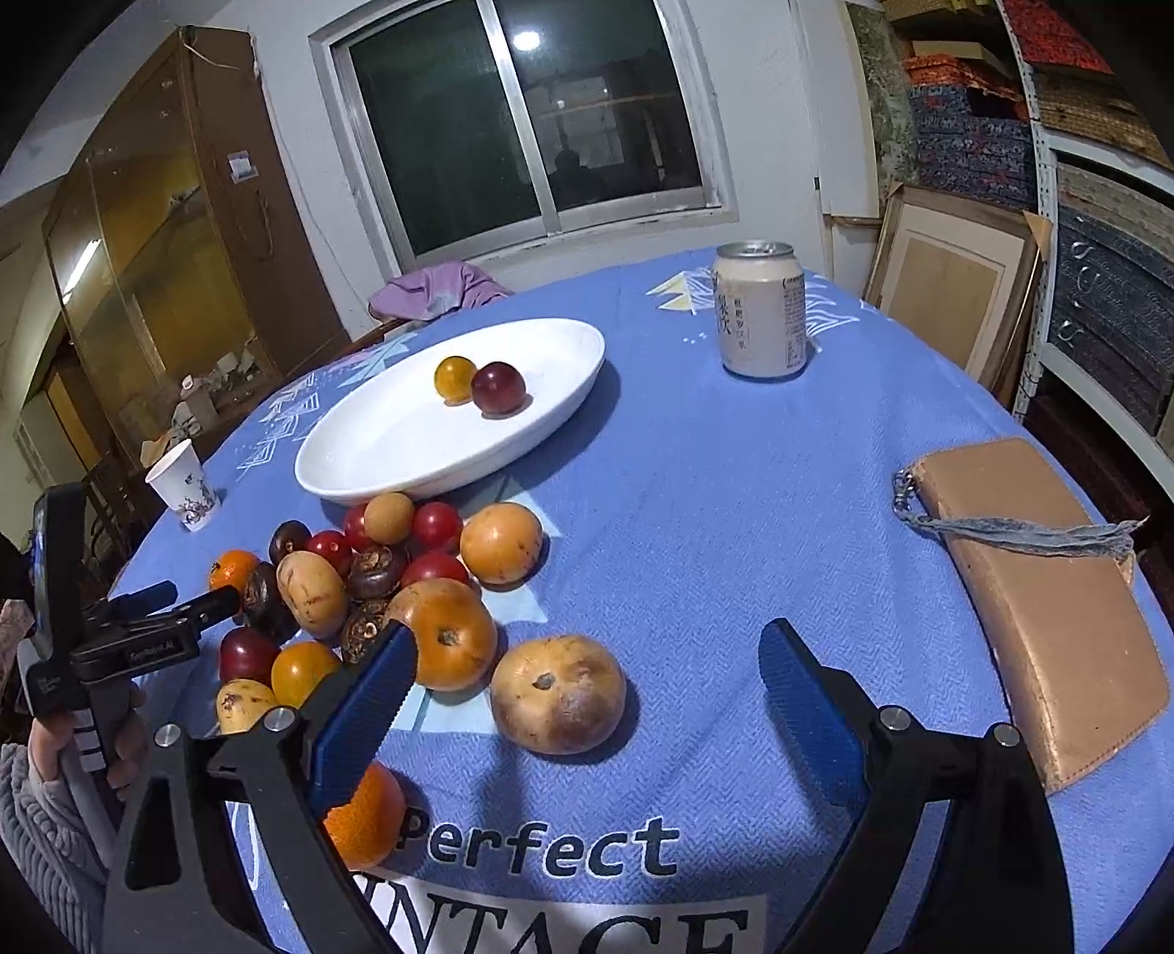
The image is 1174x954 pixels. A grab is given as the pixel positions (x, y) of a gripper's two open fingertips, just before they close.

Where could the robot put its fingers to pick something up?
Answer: [[489, 762], [643, 652]]

